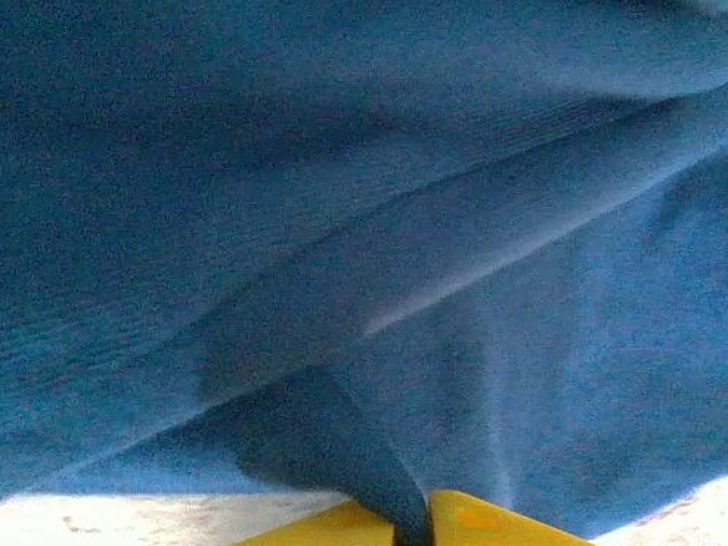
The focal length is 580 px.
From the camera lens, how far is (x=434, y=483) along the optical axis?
0.389ft

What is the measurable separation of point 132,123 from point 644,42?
7.1cm

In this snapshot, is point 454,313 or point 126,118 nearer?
point 126,118

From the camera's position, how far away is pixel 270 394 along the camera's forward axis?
89 millimetres

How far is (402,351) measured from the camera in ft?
0.341

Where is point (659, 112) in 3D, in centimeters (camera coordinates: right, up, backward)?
(5.1, 2.7, -9.7)

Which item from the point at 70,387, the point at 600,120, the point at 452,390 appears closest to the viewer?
the point at 70,387

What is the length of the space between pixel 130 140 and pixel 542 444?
111 mm

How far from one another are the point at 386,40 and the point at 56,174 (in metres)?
0.039

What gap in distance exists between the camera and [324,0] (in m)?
0.066

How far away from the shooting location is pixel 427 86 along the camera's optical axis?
2.87 inches

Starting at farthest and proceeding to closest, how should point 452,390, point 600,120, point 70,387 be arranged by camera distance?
point 452,390 > point 600,120 > point 70,387

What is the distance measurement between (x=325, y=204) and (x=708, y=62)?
0.235 ft

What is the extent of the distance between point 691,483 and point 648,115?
0.344 feet

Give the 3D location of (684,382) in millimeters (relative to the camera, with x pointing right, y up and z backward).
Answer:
(83, -28, -142)

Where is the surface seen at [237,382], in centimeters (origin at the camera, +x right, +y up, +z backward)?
(-1.5, -1.3, -7.1)

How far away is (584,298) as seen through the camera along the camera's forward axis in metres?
0.121

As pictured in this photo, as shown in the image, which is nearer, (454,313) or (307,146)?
(307,146)

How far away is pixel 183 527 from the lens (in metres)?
0.103

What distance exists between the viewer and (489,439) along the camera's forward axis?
0.123m

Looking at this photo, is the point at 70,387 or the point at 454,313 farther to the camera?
the point at 454,313

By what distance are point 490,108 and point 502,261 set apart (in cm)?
2.1

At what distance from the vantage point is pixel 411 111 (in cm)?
7.4
